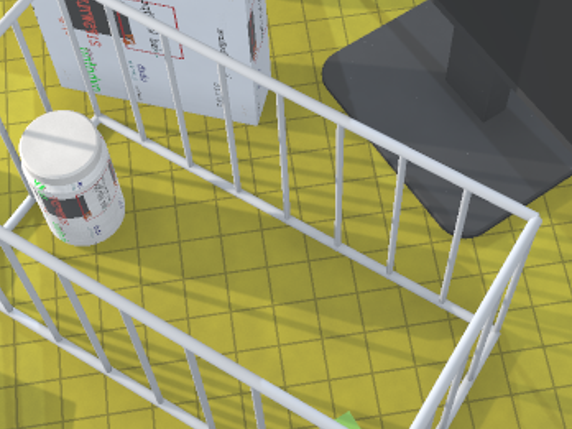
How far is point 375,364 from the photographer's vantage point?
913 millimetres

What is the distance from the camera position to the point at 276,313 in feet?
3.068

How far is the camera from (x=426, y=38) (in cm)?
104.2

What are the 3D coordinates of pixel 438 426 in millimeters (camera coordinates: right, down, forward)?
(117, 163, 880)

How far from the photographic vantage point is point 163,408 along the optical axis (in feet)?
2.933

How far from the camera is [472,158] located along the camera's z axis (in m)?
0.983

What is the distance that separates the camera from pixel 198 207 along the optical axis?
98.1 centimetres

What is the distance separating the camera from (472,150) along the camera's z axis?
3.239 feet

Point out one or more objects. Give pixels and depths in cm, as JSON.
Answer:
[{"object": "jar", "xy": [73, 178], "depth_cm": 86.7}]

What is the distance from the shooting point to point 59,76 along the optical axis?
3.360ft
